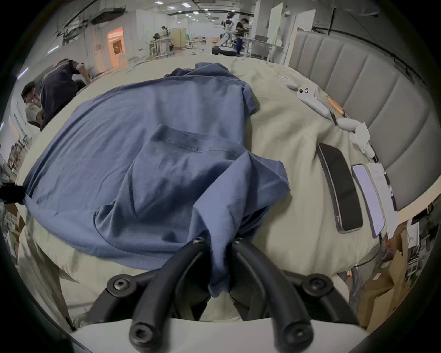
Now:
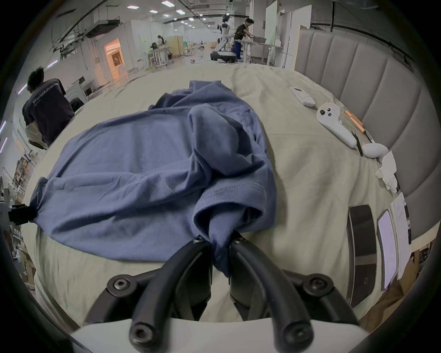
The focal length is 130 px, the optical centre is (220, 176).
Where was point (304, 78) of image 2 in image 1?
[295, 72]
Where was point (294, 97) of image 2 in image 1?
[280, 81]
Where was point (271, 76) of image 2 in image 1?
[264, 67]
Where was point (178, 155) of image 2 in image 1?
[189, 100]
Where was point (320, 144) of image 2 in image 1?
[295, 108]
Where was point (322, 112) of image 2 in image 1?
[301, 91]
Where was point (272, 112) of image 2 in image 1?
[259, 86]
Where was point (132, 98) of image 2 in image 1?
[143, 74]
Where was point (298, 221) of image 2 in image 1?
[274, 139]
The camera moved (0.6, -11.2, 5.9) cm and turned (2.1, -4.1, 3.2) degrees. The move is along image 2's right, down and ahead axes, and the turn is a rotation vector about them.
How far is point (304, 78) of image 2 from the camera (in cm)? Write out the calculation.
Match in image 1: (295, 72)
Lens distortion: too large to triangulate
Depth by eye ≈ 48.0 cm
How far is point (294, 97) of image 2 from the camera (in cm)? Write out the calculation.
Match in image 1: (280, 81)
Lens distortion: too large to triangulate
Depth by eye ≈ 30.8 cm
